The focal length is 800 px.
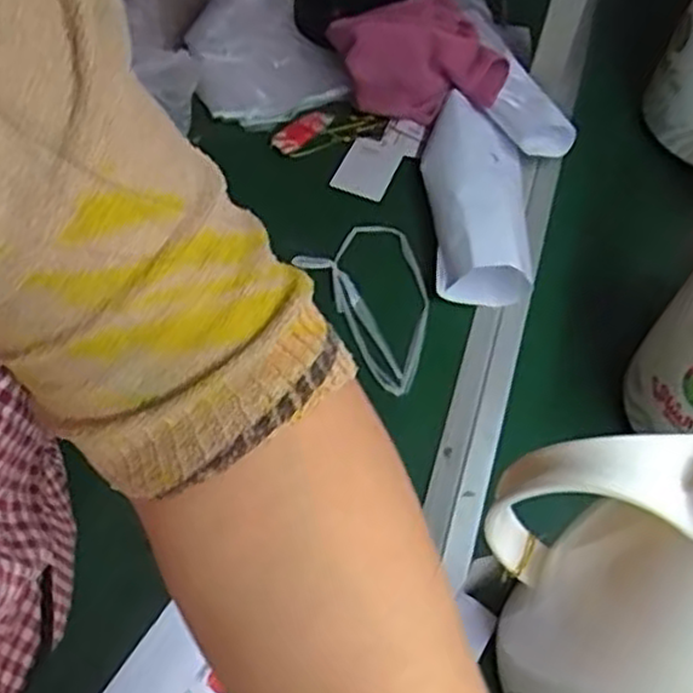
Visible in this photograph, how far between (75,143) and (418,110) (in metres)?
0.597

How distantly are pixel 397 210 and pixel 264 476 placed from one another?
503 mm

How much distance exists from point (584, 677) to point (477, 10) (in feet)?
2.248

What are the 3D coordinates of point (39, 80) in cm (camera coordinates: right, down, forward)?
(-8.4, -7.2, 21.5)

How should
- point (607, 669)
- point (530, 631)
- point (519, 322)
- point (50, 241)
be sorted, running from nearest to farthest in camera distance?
point (50, 241) → point (607, 669) → point (530, 631) → point (519, 322)

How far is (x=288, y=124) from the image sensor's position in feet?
2.543

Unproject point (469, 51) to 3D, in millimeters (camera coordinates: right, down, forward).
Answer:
(112, -272, 775)

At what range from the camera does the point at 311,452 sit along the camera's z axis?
0.257m

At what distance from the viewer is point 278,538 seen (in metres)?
0.246

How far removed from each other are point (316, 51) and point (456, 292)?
316 millimetres

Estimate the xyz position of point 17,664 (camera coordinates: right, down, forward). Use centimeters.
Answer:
(-16.9, 16.4, 38.5)

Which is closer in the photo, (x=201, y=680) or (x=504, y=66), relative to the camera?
(x=201, y=680)

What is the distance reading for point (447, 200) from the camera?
685mm

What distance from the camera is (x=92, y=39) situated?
22.6cm

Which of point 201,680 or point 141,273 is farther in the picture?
point 201,680

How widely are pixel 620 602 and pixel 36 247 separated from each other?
1.080 feet

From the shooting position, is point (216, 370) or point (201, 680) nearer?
point (216, 370)

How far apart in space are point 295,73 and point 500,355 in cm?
36.4

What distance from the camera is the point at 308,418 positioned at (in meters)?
0.260

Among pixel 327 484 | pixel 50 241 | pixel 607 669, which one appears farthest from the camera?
pixel 607 669

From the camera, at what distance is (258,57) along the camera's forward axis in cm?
83.6

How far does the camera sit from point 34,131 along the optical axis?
21.0 centimetres

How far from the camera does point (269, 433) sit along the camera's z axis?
25.4cm
